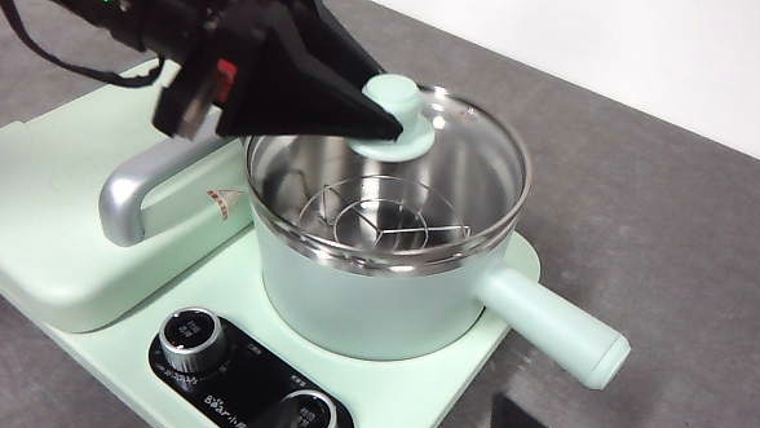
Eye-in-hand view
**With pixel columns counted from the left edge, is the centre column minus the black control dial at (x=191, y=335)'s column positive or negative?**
positive

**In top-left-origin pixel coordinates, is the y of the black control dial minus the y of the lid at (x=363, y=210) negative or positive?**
positive

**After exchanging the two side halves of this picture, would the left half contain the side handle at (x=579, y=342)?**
yes

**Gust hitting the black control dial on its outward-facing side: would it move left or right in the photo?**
right

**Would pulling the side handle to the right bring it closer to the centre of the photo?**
no

